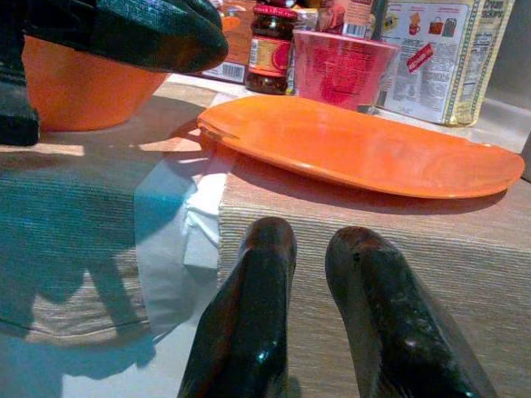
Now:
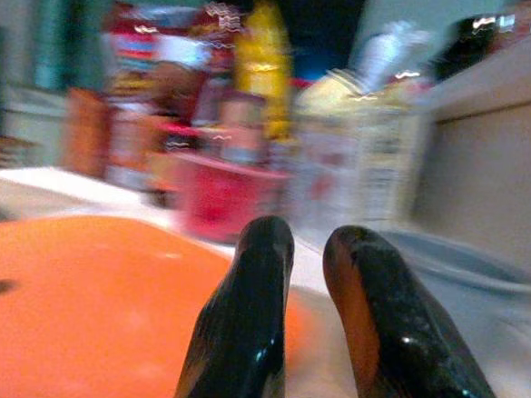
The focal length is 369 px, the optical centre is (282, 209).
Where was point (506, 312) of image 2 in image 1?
out of view
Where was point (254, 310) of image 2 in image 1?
on the gripper
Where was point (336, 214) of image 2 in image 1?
[437, 82]
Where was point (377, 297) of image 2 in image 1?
on the gripper
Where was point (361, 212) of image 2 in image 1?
[462, 78]
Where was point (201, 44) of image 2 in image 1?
out of view
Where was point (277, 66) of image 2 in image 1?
out of view
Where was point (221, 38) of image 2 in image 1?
out of view
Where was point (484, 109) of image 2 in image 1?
out of view
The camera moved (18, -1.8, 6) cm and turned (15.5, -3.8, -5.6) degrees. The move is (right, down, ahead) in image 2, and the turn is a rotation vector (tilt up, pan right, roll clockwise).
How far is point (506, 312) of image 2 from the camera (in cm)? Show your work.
In image 1: out of view, so can't triangulate
Estimated depth ~ 16.0 cm
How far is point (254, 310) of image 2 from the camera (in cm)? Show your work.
In image 1: it moves with the camera, so can't triangulate
Estimated depth ~ 6.3 cm
